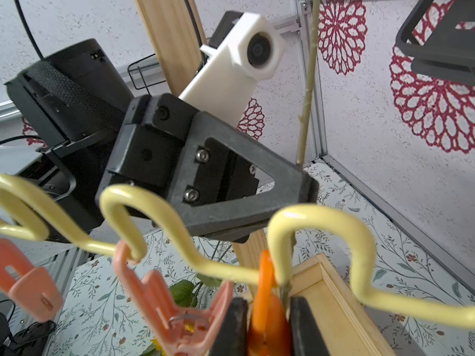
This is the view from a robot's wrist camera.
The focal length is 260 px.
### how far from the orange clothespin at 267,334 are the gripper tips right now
About 0.018 meters.

